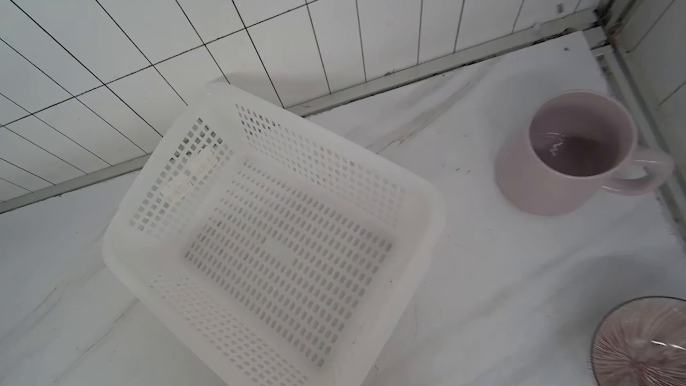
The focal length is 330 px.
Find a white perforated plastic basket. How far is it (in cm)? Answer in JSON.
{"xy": [270, 238], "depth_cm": 48.2}
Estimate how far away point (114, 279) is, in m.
0.534
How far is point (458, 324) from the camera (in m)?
0.387
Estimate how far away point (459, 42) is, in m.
0.457
